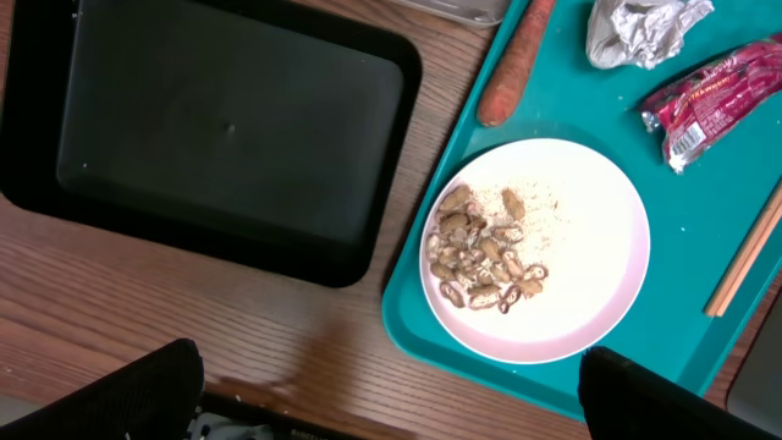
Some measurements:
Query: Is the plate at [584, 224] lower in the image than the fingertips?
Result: no
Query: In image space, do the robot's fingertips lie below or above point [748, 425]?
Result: above
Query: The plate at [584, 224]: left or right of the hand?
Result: right
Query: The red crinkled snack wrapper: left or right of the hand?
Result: right
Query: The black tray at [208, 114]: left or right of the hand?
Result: left
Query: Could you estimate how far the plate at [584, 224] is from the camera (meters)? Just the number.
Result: 0.327
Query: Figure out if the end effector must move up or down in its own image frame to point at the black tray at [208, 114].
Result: up
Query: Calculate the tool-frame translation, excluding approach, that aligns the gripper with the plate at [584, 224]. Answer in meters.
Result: 0.159 to the right, then 0.073 down
